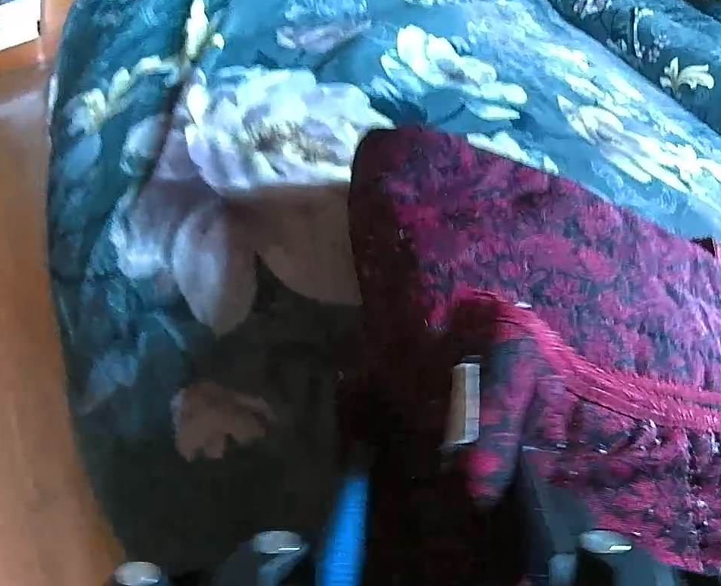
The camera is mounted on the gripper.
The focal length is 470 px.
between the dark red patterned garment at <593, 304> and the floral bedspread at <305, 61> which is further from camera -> The floral bedspread.
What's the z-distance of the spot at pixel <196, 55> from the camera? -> 0.370 meters.
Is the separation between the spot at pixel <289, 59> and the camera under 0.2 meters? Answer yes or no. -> No.
